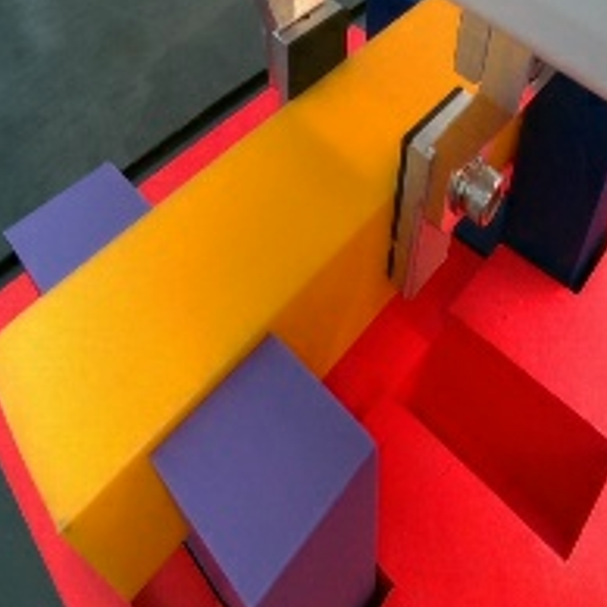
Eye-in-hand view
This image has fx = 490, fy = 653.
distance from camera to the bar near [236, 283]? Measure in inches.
Approx. 4.1 in
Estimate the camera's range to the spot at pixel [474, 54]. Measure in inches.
Approx. 3.9 in
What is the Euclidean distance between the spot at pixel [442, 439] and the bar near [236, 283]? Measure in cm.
Approx. 12.6 cm
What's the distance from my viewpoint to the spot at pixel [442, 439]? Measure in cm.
Approx. 19.8 cm
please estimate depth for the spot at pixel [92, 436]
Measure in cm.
Approx. 9.1 cm
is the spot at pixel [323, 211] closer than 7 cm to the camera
No
